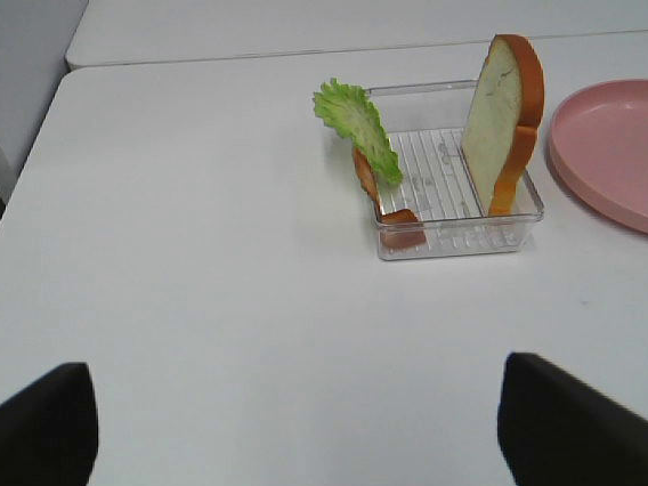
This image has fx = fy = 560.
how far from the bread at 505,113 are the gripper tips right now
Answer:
39.4 centimeters
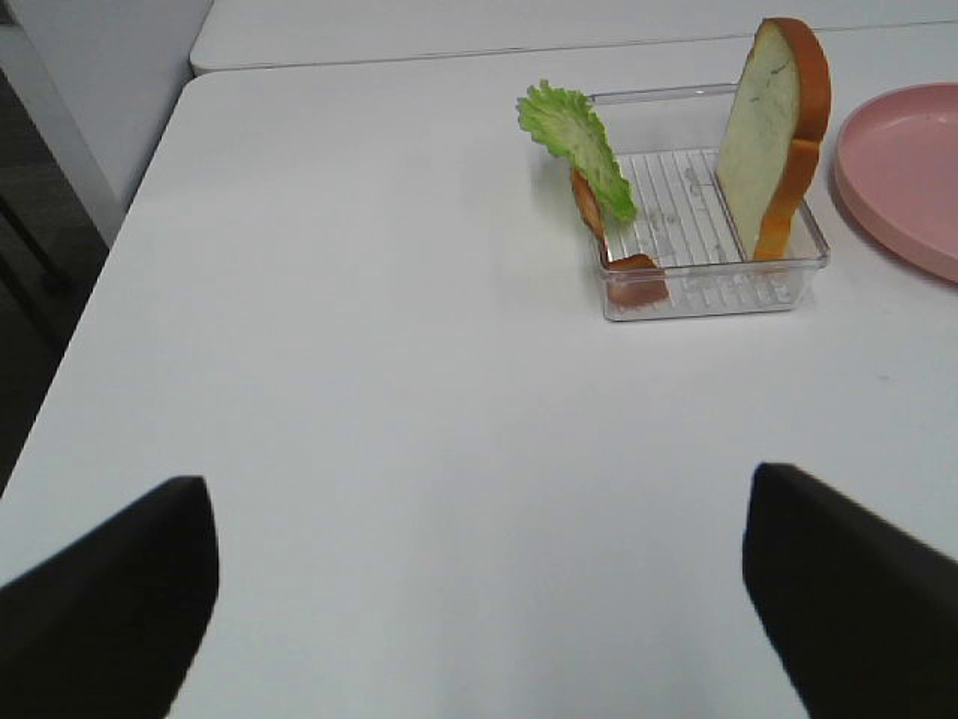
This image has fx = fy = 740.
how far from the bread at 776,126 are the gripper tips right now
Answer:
39.5 centimeters
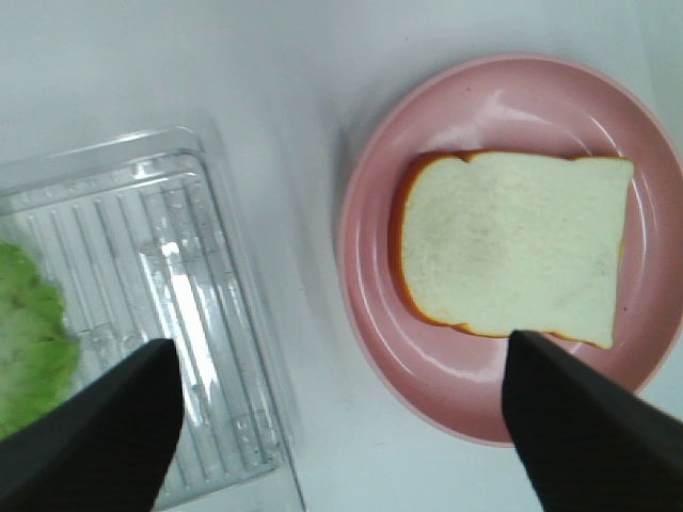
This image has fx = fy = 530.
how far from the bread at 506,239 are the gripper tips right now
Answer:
18.9 centimeters
